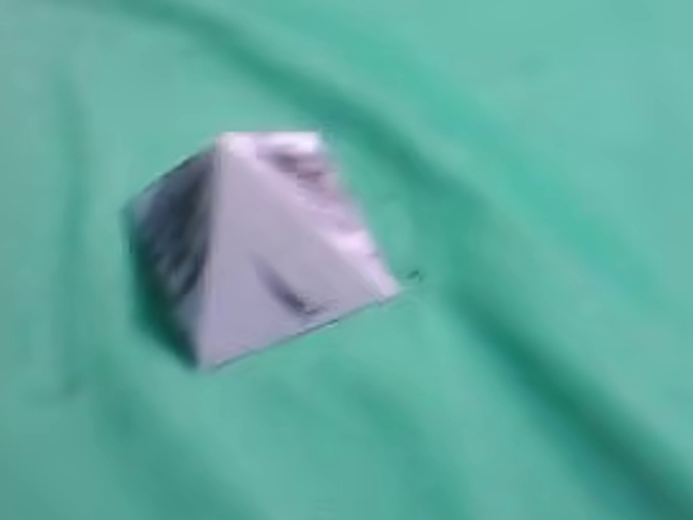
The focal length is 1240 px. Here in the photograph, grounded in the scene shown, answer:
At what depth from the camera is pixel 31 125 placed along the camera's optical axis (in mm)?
375

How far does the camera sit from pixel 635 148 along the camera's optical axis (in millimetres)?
380

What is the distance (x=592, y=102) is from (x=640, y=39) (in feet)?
0.102

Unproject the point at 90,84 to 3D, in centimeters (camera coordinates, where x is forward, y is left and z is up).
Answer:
(38.3, 7.7, 5.3)

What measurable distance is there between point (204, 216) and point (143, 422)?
57mm

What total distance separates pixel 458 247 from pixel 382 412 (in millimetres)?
57

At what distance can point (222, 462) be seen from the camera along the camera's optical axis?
12.75 inches

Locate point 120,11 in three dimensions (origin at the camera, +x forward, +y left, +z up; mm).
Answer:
(401, 71, 78)

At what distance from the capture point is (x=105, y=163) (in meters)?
0.367

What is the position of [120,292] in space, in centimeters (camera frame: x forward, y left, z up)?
(34.5, 6.2, -0.9)

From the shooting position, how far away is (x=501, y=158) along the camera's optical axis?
1.240 feet

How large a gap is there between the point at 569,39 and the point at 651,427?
0.137m

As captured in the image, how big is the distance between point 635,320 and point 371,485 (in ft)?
0.296

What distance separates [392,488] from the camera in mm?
321

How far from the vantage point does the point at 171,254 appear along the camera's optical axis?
0.332 meters

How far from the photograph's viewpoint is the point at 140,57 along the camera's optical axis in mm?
391

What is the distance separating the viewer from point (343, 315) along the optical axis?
34.6 centimetres

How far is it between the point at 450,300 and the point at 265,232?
2.36 inches
